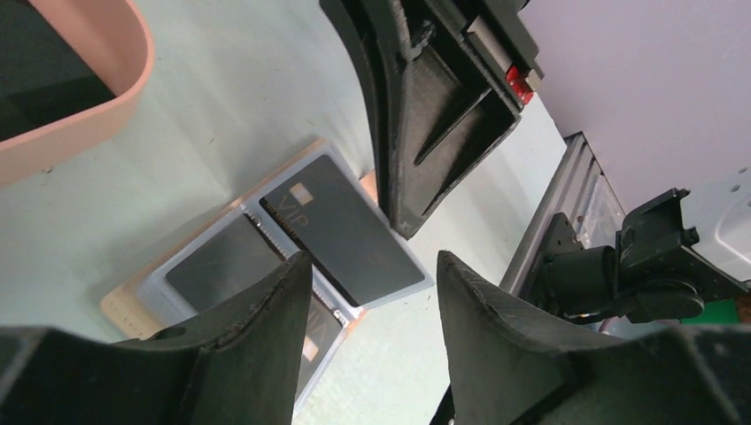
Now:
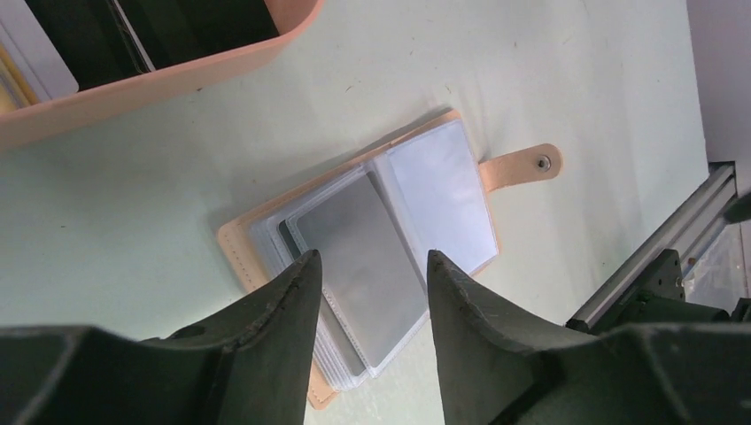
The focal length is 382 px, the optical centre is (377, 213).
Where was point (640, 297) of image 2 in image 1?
[546, 259]
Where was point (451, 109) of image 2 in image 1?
[317, 138]
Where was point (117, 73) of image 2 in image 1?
out of view
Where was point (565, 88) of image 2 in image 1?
hidden
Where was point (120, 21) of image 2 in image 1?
out of view
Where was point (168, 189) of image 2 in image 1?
[34, 274]
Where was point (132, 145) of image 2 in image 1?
out of view
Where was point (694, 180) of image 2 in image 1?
[557, 154]
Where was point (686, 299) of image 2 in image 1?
[588, 252]
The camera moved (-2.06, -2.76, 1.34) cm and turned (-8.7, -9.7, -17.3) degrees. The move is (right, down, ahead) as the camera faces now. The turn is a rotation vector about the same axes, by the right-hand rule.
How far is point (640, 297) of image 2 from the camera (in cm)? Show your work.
Match in image 1: (546, 259)
Lens distortion: small
With the camera's turn undone = (546, 259) rotated by (8.7, 9.7, 17.3) degrees = (611, 265)
Shift in y = 265 - 297 = -32 px
Pixels from centre = 265 - 213 = 52 px
Depth = (focal length * move down - pixels from centre * move ahead) / shift = (382 * (-2.76) - 52 * 1.34) / (-32) = (-1054.32 - 69.68) / (-32) = -1124 / (-32) = 35.1 cm
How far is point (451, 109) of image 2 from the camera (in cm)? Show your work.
Match in image 1: (317, 138)
Lens distortion: small
With the camera's turn undone = (317, 138) rotated by (8.7, 9.7, 17.3) degrees = (415, 72)
Shift in y = 72 - 109 = -37 px
Pixels from centre = 72 - 213 = -141 px
Depth = (focal length * move down - pixels from centre * move ahead) / shift = (382 * (-2.76) - (-141) * 1.34) / (-37) = (-1054.32 - (-188.94)) / (-37) = -865.38 / (-37) = 23.4 cm
